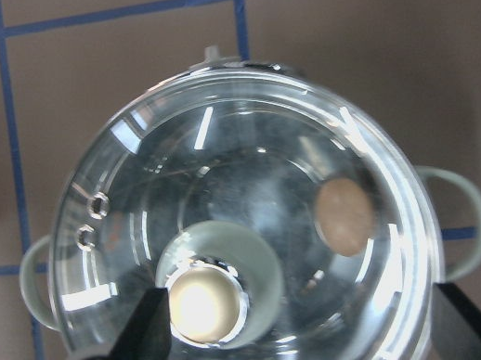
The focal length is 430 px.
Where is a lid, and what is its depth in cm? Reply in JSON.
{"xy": [240, 188], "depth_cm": 33.9}
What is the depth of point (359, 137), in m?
0.27
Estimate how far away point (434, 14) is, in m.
0.36
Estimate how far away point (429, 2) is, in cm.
36.2
